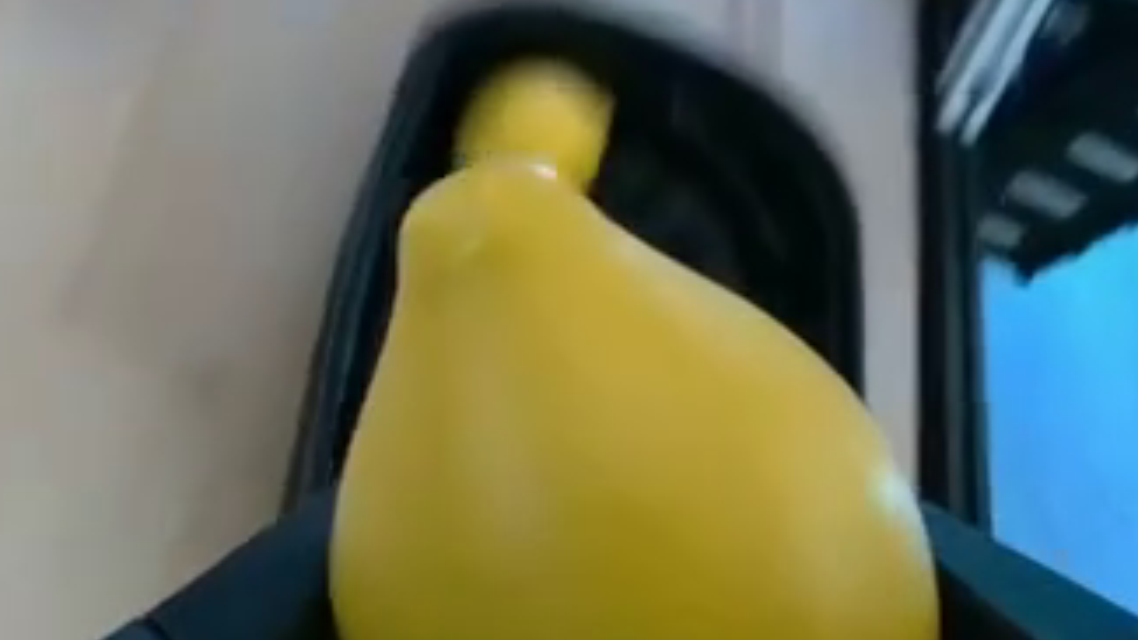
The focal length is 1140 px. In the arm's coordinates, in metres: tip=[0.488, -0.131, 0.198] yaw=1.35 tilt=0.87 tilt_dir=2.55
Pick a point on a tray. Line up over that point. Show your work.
Tray: at (786, 229)
Going straight down, the gripper lands at: (616, 539)
Gap right in the picture ≈ 0.156 m
Gap up in the picture ≈ 0.162 m
Picture right, in the arm's axes = (cos(yaw), sin(yaw)) = (cos(1.35), sin(1.35)) = (0.219, 0.976)
Picture up, in the arm's axes = (-sin(yaw), cos(yaw)) = (-0.976, 0.219)
Move = gap right · picture right + gap up · picture up = 0.156 · (0.219, 0.976) + 0.162 · (-0.976, 0.219) = (-0.124, 0.188) m
Goal = tip + move = (0.488, -0.131) + (-0.124, 0.188) = (0.364, 0.057) m
Distance to move = √((-0.124)² + 0.188²) = 0.225 m
Lined up before moving (within 0.02 m)? 0.225 ≥ 0.02, so no
